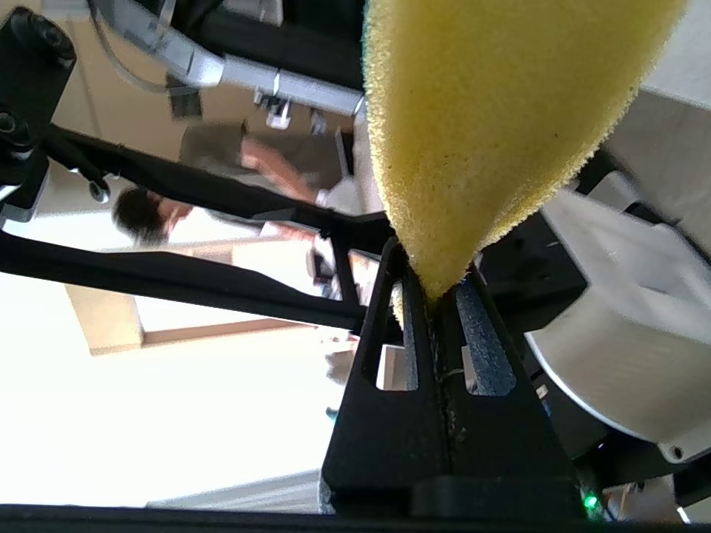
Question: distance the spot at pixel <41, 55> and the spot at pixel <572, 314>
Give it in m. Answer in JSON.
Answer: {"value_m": 0.292}

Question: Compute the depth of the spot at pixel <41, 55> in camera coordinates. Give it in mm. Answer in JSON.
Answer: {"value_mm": 199}

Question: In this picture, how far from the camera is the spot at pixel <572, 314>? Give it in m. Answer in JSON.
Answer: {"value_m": 0.275}

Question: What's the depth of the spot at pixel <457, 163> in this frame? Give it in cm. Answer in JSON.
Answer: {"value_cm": 8.8}

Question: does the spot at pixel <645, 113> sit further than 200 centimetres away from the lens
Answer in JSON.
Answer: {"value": false}

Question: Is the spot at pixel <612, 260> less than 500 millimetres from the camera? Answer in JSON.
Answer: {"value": true}

